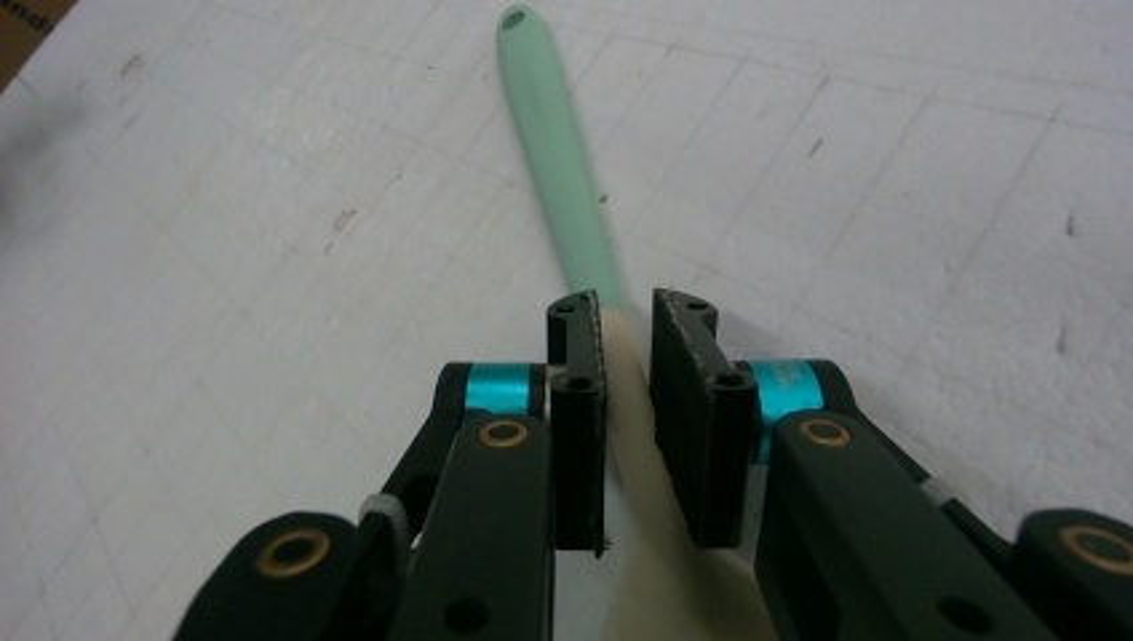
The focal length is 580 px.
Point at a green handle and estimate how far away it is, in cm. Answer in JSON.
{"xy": [535, 92], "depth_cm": 15.1}
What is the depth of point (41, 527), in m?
0.176
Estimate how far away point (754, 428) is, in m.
0.073
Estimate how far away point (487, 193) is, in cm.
14.6
